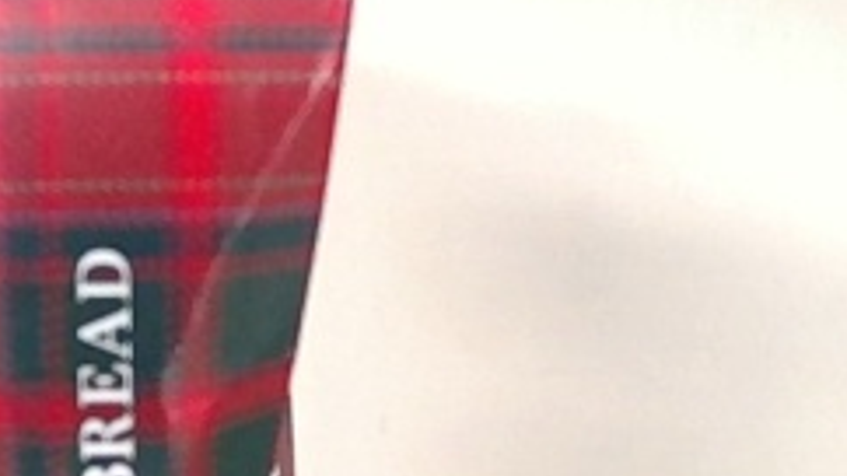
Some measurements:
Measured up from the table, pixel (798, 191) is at 0 centimetres.
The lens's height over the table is 40 centimetres.
